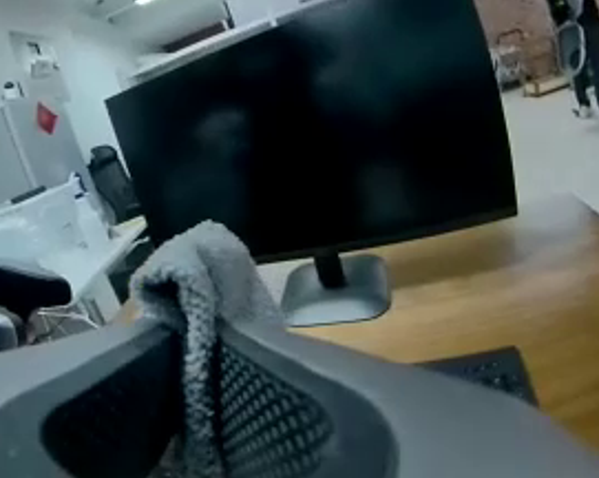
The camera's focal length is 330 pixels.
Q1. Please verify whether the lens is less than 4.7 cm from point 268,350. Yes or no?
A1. No.

